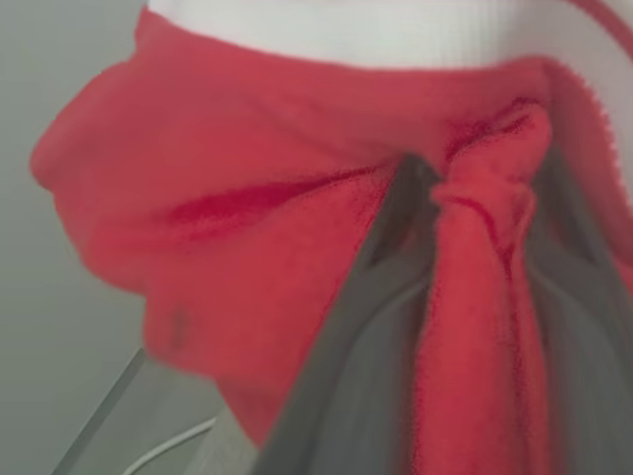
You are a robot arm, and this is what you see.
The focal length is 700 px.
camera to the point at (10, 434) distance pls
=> 66.9 centimeters.
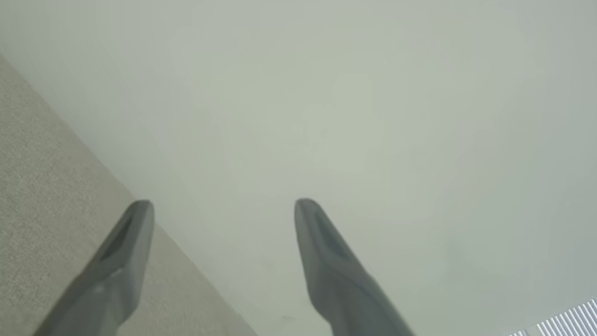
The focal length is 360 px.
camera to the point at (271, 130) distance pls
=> 63.5 centimeters.
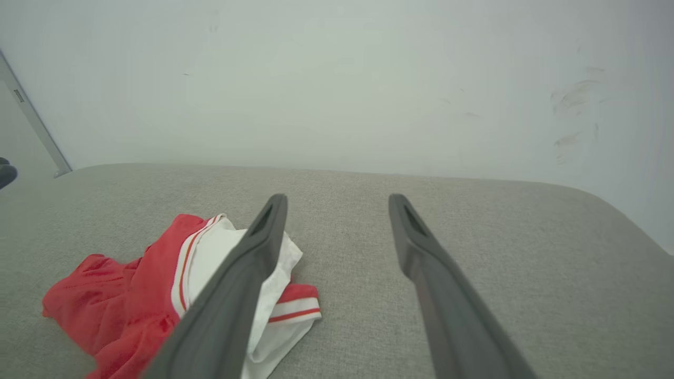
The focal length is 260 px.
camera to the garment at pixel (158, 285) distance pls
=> 20.2 centimeters.
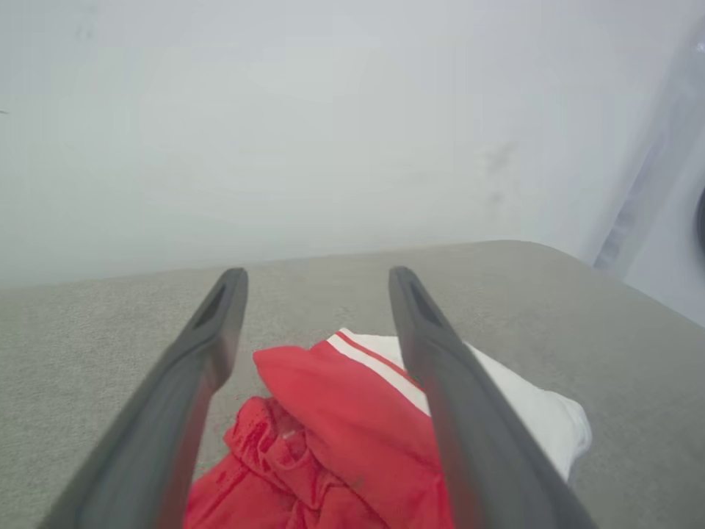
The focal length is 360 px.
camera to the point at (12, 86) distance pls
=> 37.6 centimeters.
